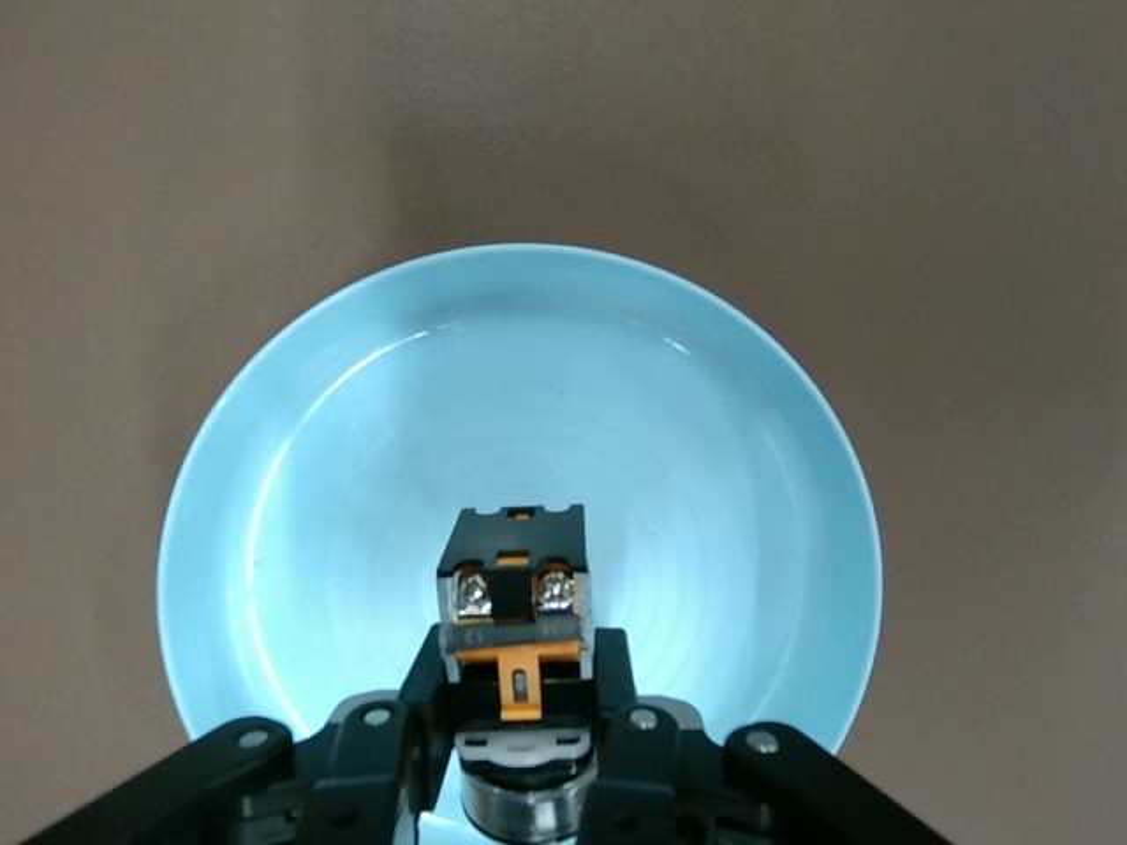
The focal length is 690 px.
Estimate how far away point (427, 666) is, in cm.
13.9
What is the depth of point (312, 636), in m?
0.185
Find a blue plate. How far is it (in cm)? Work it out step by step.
Position in the image: (515, 374)
Opposite edges: (177, 486), (868, 501)
Size in the image = √((868 - 177)² + (501 - 486)²) = 691 px
True size ≈ 17.2 cm
Distance from the camera = focal length × true size / size in the image = 690 × 17.2 / 691 = 17.2 cm
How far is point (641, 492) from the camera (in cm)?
18.6
